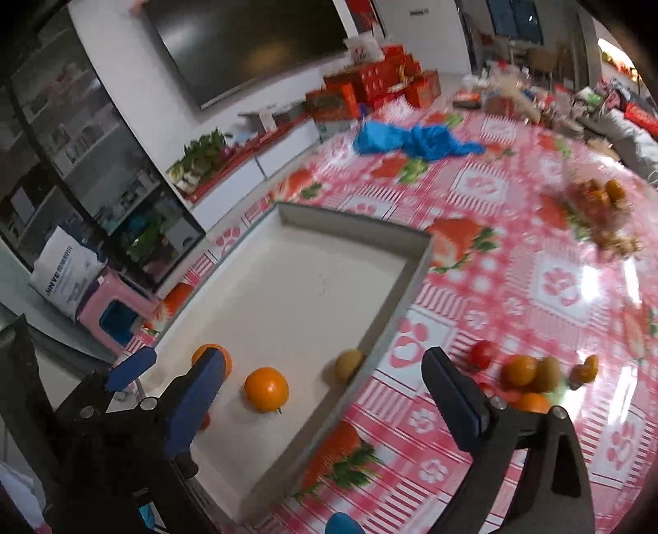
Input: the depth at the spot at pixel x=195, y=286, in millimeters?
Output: It's 302 millimeters away.
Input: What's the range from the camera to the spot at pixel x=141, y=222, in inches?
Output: 45.7 inches from the camera.
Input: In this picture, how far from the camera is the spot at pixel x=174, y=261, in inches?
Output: Its depth is about 53.9 inches.
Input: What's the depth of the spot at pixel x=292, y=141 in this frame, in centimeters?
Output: Roughly 166.2 centimeters from the viewpoint.
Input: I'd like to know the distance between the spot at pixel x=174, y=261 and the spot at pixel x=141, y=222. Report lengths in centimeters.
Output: The distance is about 32.7 centimeters.
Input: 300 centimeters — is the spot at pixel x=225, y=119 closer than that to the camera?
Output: Yes.
